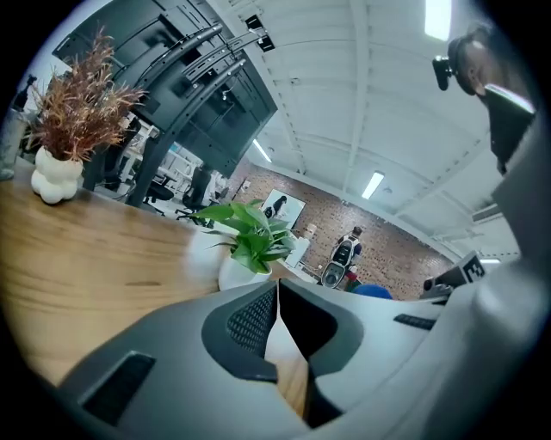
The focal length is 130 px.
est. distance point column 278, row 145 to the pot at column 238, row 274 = 4.03 m
